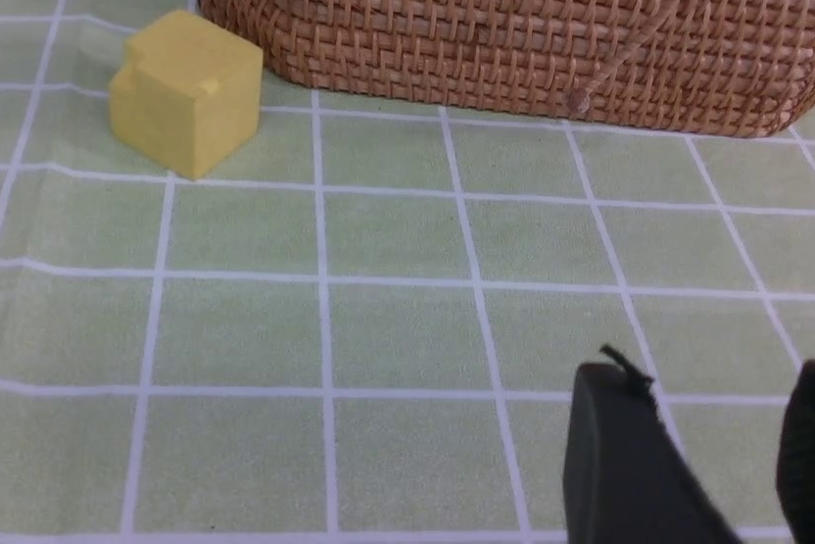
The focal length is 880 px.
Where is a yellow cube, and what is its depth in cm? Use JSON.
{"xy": [187, 79], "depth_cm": 26.7}
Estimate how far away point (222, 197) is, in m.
0.28
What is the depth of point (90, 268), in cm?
25.5
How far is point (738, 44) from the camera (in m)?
0.32
